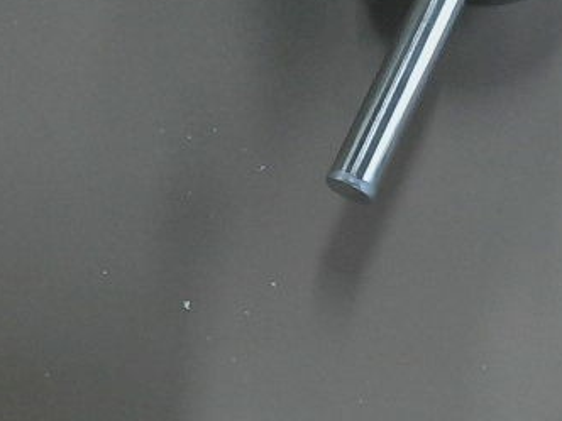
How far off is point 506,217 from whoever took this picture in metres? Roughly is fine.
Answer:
0.33 meters
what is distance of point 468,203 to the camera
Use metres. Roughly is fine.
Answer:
0.34 meters
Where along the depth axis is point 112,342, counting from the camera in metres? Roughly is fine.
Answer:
0.33 meters
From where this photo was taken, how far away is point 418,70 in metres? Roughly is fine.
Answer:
0.29 meters
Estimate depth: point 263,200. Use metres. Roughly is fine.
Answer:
0.34 meters
